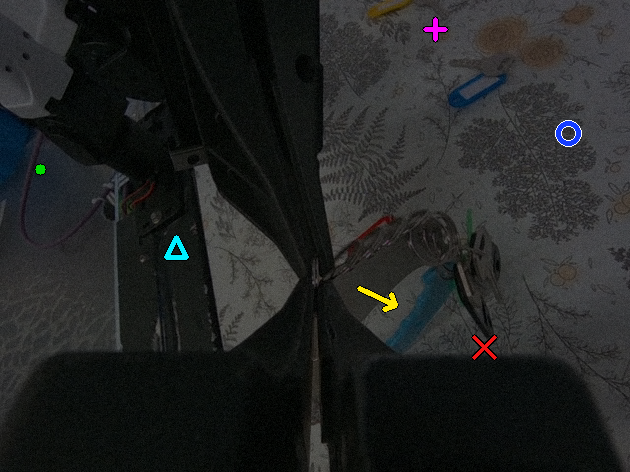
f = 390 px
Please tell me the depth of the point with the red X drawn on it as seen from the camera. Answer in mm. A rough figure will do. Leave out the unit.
248
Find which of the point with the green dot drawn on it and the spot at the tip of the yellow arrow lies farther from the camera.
point with the green dot drawn on it
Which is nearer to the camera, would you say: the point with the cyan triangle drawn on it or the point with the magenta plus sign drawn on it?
point with the magenta plus sign drawn on it
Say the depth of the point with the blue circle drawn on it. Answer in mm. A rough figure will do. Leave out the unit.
271
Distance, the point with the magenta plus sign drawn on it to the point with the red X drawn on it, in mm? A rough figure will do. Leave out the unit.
291
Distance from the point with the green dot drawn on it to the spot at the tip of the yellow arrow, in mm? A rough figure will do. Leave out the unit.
673
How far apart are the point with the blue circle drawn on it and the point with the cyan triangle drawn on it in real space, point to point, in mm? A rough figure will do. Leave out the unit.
374
